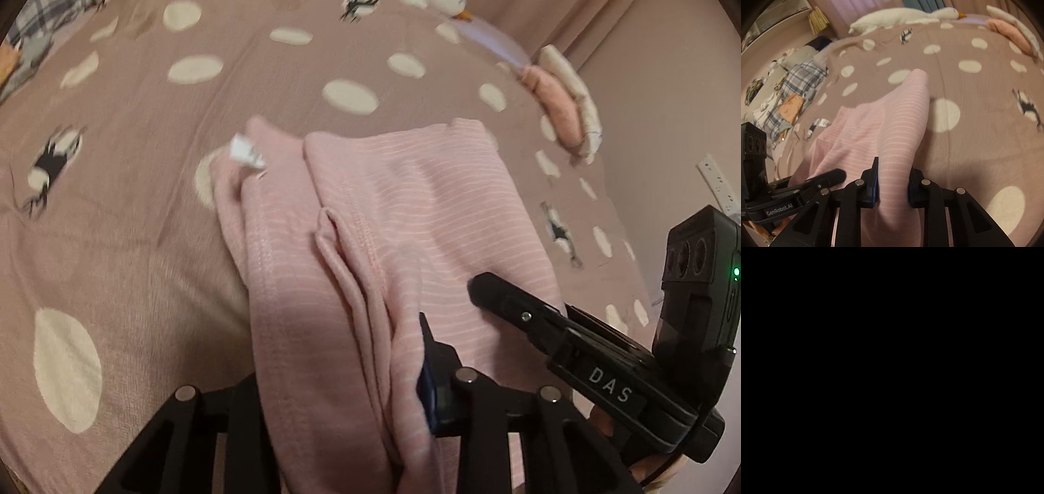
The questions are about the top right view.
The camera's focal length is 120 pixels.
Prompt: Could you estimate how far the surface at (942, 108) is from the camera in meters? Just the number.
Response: 0.175

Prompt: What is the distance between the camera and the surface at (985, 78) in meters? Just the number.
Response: 0.179

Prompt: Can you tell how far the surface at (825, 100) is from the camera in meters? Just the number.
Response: 0.436

